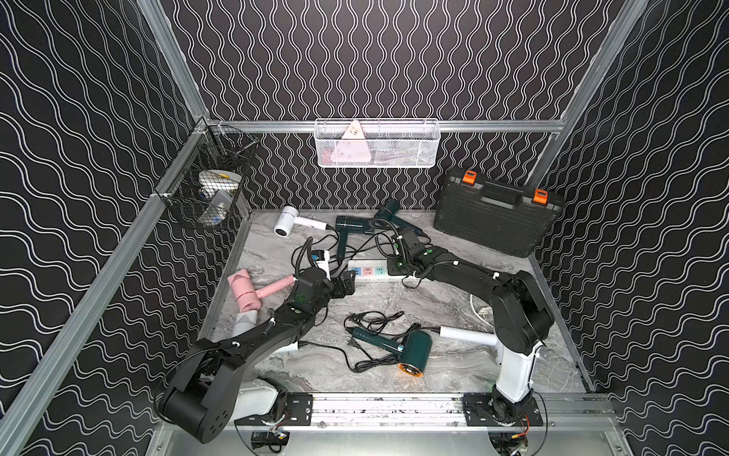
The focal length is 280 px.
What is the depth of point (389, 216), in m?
1.146
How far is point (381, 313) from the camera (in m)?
0.935
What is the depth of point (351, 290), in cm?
79.4
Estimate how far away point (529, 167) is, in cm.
110.1
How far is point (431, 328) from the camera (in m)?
0.905
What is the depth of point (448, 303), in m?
0.966
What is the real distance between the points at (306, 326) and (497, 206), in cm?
71.5
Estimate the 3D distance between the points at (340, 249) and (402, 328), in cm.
36.5
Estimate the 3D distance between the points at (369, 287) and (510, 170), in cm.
71.4
